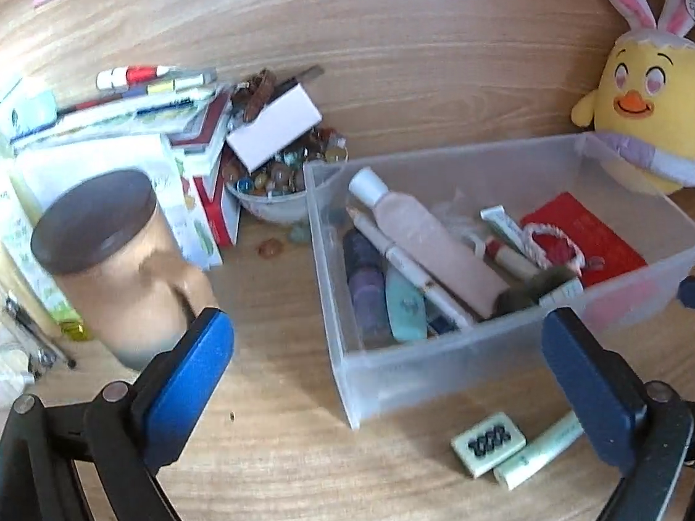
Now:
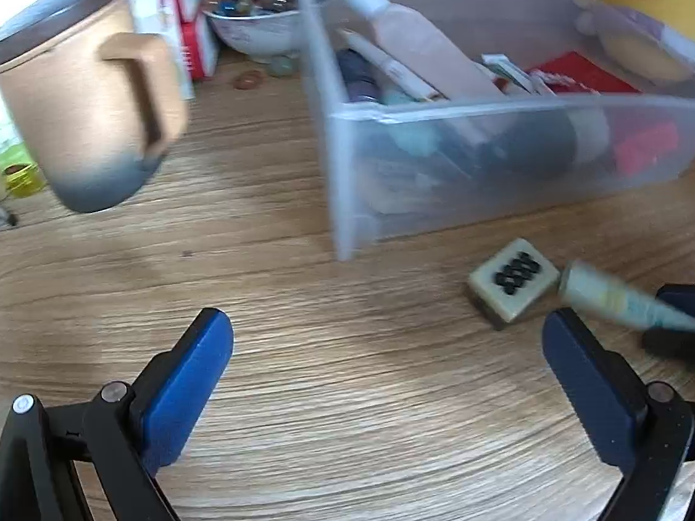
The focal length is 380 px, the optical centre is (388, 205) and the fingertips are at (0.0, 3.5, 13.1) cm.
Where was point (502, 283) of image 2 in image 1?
[477, 448]
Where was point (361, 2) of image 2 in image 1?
[362, 190]
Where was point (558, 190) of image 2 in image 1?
[537, 356]
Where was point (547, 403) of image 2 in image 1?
out of view
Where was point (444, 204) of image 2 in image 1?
[433, 381]
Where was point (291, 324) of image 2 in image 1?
[314, 475]
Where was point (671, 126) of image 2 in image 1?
[643, 288]
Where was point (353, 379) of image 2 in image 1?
[362, 514]
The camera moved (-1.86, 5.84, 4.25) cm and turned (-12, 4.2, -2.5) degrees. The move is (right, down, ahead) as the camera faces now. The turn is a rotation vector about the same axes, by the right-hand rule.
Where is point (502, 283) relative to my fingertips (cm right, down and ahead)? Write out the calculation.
Match in image 1: (477, 448)
Lens distortion: too large to triangulate
Depth ≈ 14.4 cm
Right of the camera ≈ 4.5 cm
Down from the camera ≈ 3.1 cm
From the fingertips = (right, down, depth) - fingertips = (4.5, 3.1, 14.4) - (0.0, 3.5, 13.1) = (4.5, -0.4, 1.3) cm
Between the fingers? maybe
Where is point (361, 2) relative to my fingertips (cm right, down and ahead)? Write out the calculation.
Match in image 1: (362, 190)
Lens distortion: too large to triangulate
Depth ≈ 20.7 cm
Right of the camera ≈ -1.6 cm
Down from the camera ≈ -12.3 cm
From the fingertips = (right, down, depth) - fingertips = (-1.6, -12.3, 20.7) - (0.0, 3.5, 13.1) = (-1.6, -15.8, 7.6) cm
Between the fingers? no
